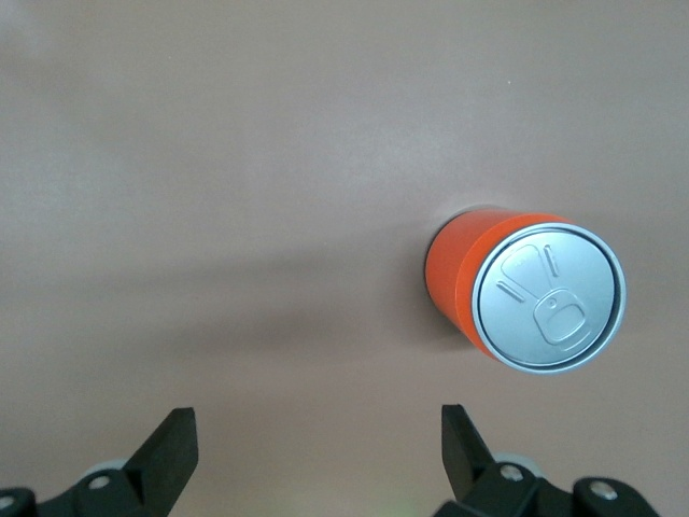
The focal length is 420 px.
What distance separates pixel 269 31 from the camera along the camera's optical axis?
22.99 inches

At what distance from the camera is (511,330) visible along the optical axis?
1.448ft

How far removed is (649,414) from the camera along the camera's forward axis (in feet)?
2.215

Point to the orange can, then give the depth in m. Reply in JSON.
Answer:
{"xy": [521, 291], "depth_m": 0.435}

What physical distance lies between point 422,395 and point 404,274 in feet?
0.661

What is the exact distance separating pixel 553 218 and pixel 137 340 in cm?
61.0

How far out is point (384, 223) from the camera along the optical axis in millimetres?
625

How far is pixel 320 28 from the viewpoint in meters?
0.584

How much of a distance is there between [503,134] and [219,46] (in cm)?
42.7

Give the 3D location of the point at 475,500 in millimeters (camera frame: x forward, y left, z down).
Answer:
(89, -28, 52)

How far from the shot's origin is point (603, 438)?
681 mm

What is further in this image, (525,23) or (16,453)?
(16,453)

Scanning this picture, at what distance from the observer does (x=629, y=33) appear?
588 millimetres

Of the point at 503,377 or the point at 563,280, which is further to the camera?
the point at 503,377

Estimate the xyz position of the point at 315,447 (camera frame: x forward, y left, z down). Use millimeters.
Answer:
(679, 51, 307)

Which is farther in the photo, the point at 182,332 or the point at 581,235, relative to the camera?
the point at 182,332

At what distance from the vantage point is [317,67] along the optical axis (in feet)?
1.941

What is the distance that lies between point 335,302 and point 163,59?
1.410 ft
